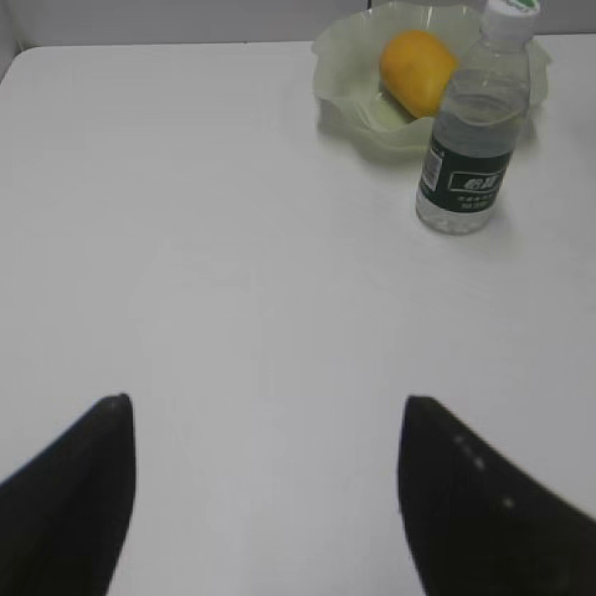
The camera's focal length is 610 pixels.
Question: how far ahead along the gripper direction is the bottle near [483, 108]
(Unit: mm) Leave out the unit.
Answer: 311

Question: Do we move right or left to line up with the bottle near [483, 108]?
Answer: right

